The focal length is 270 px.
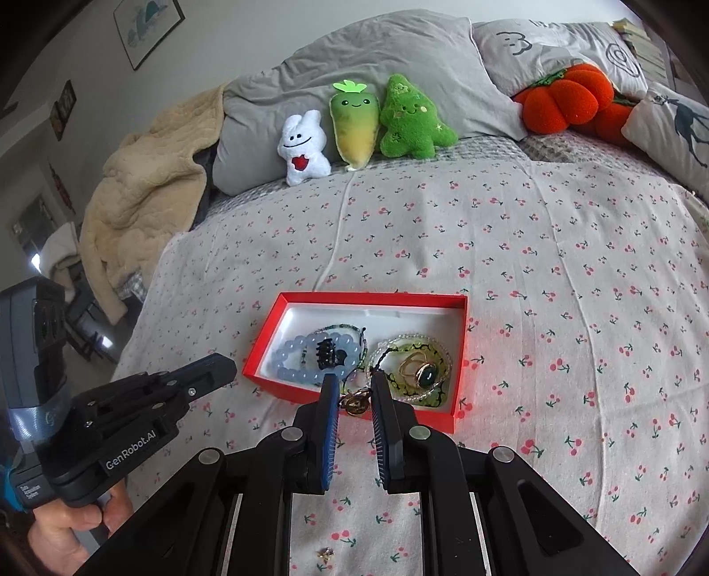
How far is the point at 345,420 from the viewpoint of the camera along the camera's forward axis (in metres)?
0.223

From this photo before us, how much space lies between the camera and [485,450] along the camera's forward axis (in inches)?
6.55

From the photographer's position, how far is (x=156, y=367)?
0.351m

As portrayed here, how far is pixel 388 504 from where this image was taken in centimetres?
16.2

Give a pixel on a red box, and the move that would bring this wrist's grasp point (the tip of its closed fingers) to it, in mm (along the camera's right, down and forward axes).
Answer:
[461,337], offset (75, -18, 58)

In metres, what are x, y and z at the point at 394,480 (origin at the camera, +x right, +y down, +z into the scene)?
(0.010, 0.044, 0.062)

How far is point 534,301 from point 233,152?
31.92 inches

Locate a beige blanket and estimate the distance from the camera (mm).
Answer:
(146, 177), 613 mm

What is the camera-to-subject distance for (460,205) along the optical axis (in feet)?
1.065

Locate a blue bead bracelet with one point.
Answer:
[293, 350]

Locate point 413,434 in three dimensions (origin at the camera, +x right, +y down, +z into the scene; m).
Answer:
(0.017, 0.036, 0.074)

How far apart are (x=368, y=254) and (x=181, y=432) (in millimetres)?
322

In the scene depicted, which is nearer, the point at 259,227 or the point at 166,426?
the point at 166,426

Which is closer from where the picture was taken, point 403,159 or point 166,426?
point 166,426

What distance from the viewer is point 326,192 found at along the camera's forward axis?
427mm

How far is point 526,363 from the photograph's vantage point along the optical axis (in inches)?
7.71

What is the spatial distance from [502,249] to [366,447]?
0.844 feet

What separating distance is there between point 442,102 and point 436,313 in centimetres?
55.3

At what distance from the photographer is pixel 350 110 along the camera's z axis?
46.0 centimetres

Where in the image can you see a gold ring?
(355, 404)

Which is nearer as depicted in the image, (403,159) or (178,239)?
(403,159)
